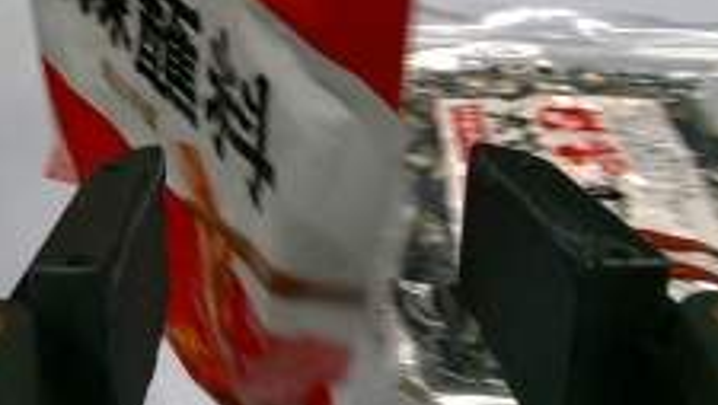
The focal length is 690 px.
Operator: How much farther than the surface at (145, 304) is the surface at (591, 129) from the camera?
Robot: approximately 0.235 metres
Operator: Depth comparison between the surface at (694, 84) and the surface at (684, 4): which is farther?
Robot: the surface at (684, 4)
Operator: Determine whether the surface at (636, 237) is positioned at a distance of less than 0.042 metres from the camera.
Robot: no
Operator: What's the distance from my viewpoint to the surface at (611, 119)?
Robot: approximately 0.324 metres
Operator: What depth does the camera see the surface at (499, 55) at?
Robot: approximately 0.364 metres
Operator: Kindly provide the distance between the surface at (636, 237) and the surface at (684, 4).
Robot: approximately 0.403 metres
